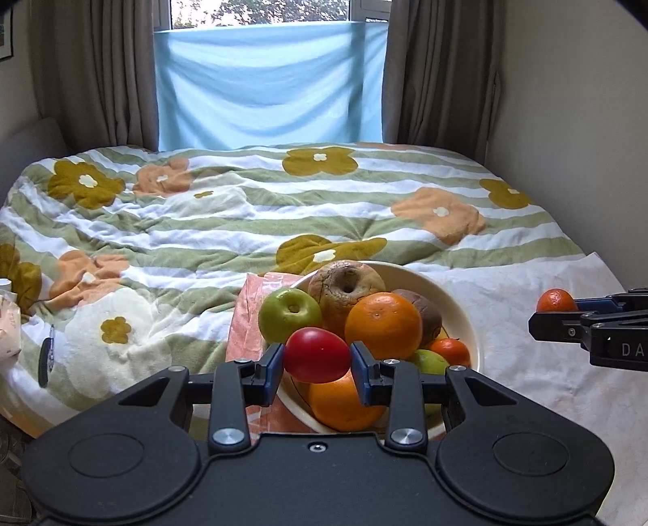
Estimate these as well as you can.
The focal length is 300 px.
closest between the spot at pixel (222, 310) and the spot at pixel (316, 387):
The spot at pixel (316, 387).
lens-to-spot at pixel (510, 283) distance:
35.5 centimeters.
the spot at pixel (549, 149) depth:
86.8 centimeters.
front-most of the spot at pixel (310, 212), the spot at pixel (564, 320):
The spot at pixel (564, 320).
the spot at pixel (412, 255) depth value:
67.4 centimeters.
